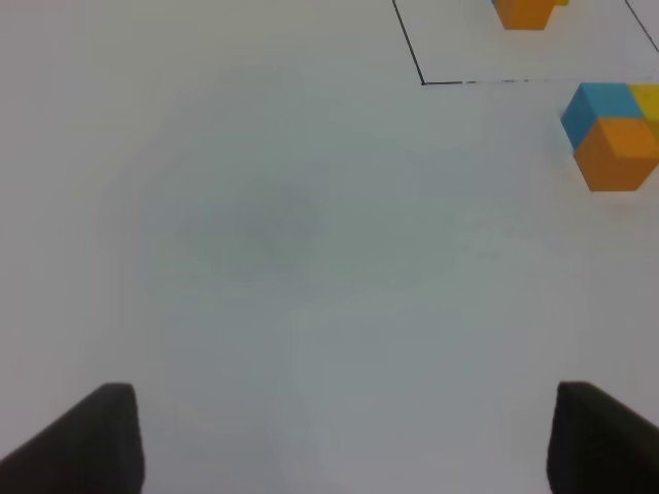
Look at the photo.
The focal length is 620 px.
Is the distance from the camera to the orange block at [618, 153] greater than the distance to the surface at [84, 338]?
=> Yes
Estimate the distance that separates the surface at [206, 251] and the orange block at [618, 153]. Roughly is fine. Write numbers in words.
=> Thirty centimetres
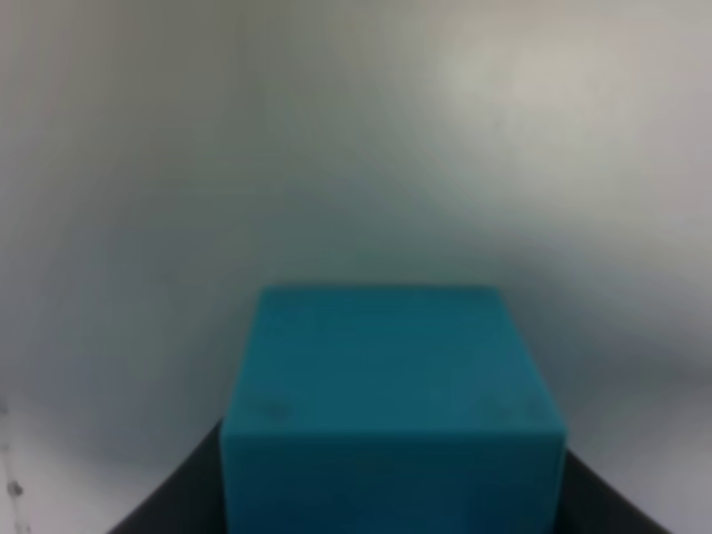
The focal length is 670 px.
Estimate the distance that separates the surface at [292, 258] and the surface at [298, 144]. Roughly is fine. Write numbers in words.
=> Two centimetres
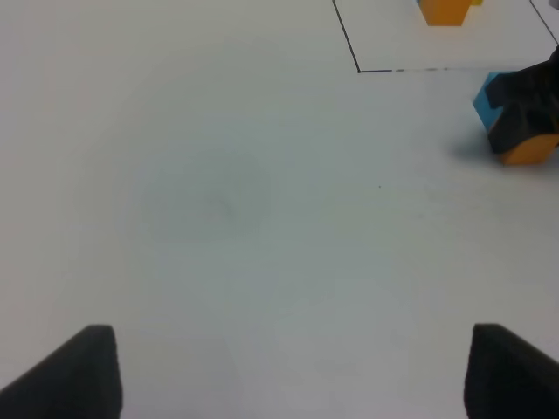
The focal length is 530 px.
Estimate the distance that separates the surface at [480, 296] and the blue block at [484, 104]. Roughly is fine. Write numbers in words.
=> Twenty centimetres
